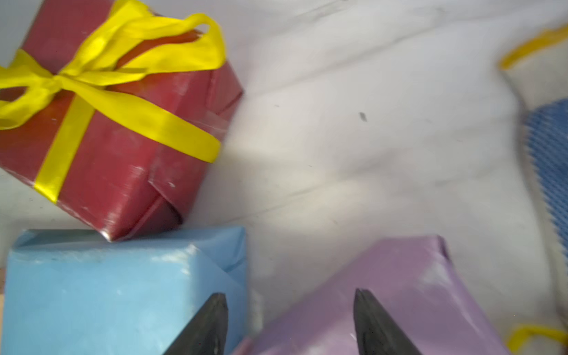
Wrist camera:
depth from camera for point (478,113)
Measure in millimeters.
It's about 180 mm away.
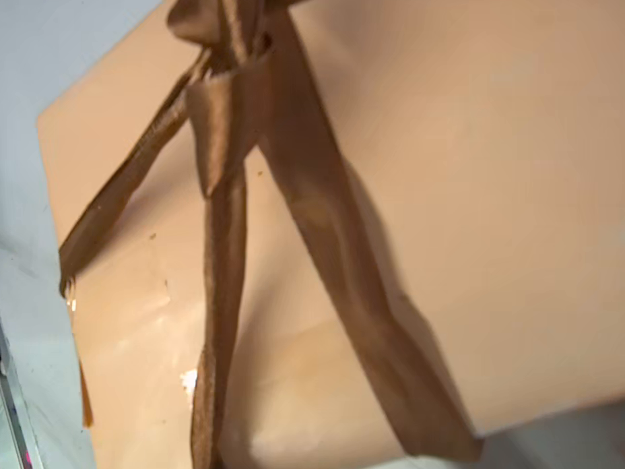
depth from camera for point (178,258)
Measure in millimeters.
It's about 109 mm away.
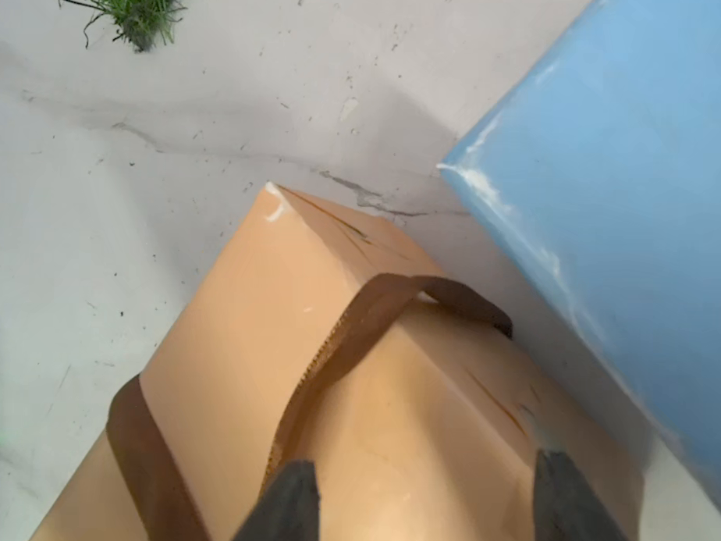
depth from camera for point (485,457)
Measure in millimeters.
It's about 118 mm away.
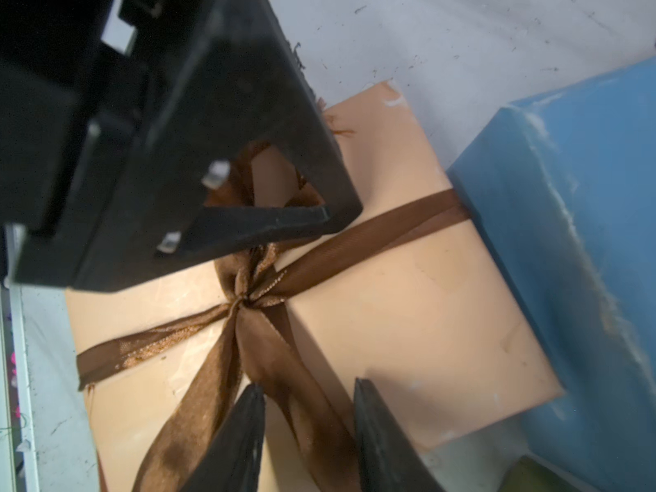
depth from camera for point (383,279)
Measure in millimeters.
It's about 104 mm away.
